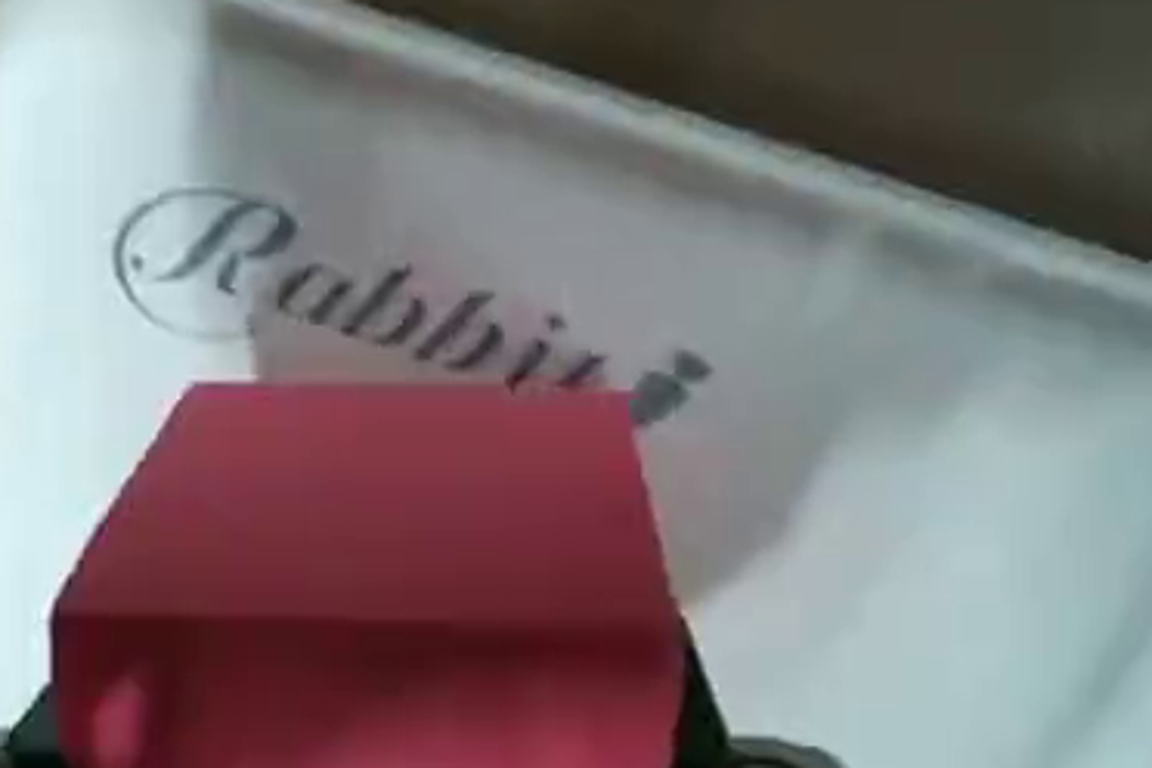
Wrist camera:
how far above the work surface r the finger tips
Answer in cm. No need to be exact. The tips are 4 cm up.
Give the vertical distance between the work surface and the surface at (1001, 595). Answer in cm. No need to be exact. Its height is 0 cm.
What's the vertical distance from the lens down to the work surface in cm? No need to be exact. It's 14 cm up.
